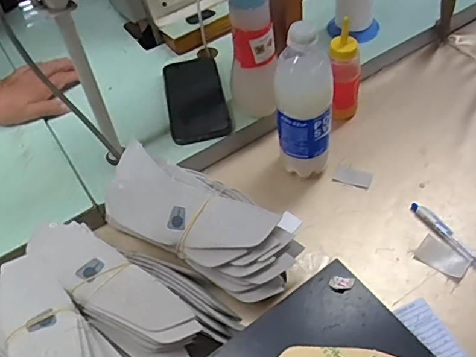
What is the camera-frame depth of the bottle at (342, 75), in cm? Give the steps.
Edges: (344, 17), (349, 119)
Physical size across the line of sight ~ 13.7 cm
Apparent size = sqrt((349 - 344)**2 + (119 - 17)**2) = 102 px
Focal length ~ 470 px
Distance = focal length * physical size / apparent size = 470 * 13.7 / 102 = 63.1 cm
